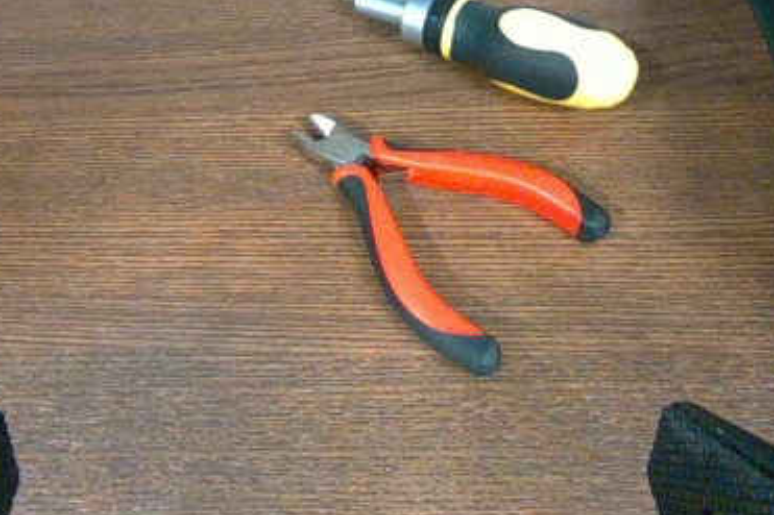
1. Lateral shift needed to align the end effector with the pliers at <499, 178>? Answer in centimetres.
Right by 5.3 cm
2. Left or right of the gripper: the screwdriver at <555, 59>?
Right
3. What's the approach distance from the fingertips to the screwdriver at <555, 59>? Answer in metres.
0.153 m
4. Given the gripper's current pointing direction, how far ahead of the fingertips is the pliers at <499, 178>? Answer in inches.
5.2 in
